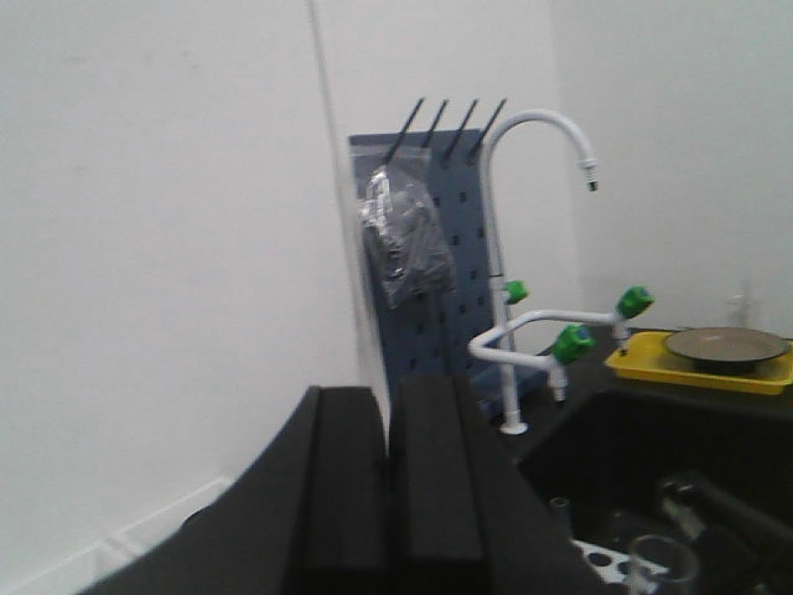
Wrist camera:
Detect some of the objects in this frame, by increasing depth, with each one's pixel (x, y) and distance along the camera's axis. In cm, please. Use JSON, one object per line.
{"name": "clear plastic bag", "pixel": [404, 242], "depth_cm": 97.4}
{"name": "blue pegboard drying rack", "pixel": [428, 335], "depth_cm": 110.8}
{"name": "black sink", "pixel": [612, 458], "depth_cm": 123.6}
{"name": "yellow plastic tray", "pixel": [647, 357], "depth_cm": 130.7}

